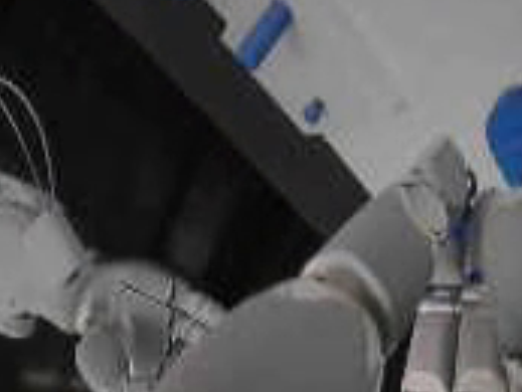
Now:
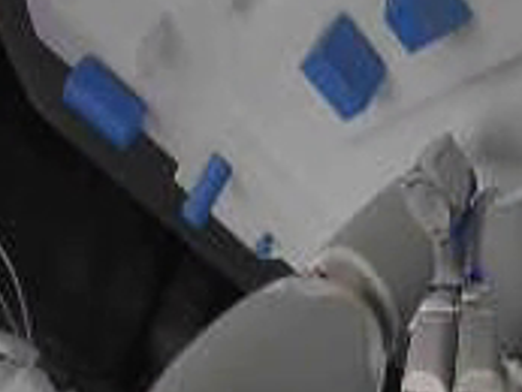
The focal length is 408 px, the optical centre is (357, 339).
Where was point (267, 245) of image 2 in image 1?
[314, 113]
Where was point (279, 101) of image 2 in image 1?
out of view
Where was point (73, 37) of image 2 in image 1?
out of view
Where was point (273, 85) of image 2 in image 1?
out of view
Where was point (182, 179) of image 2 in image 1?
[230, 36]
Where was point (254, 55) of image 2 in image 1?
out of view
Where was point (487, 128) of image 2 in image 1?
out of view
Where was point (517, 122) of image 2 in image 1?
out of view
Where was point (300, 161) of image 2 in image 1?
[370, 7]
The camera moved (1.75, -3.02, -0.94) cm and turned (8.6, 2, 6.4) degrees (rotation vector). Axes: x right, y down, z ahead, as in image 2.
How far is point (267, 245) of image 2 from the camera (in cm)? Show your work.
Match in image 1: (314, 113)
Lens distortion: too large to triangulate
Depth by eye: about 29.9 cm
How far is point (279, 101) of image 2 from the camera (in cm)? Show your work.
Match in image 1: out of view, so can't triangulate
Depth by eye: about 17.7 cm
